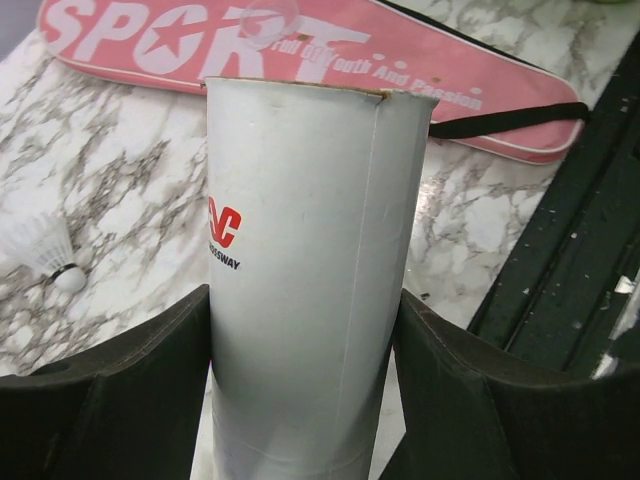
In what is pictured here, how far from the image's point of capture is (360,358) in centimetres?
11.1

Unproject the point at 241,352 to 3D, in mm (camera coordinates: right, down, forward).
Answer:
(-23, 30, 111)

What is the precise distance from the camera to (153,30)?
18.56 inches

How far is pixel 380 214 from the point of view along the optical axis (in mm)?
97

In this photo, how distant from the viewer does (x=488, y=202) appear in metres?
0.365

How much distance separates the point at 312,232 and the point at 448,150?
334 millimetres

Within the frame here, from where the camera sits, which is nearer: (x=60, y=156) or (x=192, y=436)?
(x=192, y=436)

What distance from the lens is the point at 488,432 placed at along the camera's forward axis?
0.209ft

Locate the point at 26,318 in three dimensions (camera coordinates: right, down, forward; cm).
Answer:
(-31.0, 7.7, 40.5)

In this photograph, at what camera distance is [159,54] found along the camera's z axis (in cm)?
45.2

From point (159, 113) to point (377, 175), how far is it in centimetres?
45.4

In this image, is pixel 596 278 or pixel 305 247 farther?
pixel 596 278

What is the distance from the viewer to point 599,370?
11.90 inches

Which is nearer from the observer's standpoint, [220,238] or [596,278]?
[220,238]

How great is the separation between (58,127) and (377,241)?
0.543m

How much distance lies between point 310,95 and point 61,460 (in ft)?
0.260

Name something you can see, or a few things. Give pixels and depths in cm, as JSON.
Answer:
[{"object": "white tube", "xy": [310, 180], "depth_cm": 9.0}]

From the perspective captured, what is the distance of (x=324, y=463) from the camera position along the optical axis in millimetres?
121
